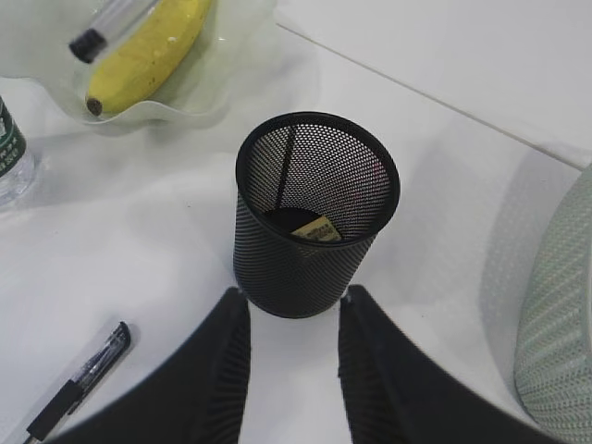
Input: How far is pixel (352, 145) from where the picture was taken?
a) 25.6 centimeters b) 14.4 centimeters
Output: a)
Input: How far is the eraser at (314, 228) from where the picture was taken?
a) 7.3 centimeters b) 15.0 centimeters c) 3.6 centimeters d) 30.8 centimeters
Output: d)
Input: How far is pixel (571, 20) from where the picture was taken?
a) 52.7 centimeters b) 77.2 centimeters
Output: a)
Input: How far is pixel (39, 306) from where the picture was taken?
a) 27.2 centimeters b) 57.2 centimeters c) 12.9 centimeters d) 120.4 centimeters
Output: a)
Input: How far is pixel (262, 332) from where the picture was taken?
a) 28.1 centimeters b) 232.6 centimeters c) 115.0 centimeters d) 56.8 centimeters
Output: a)
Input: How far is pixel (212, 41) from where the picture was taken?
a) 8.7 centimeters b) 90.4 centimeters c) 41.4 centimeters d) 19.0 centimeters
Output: c)
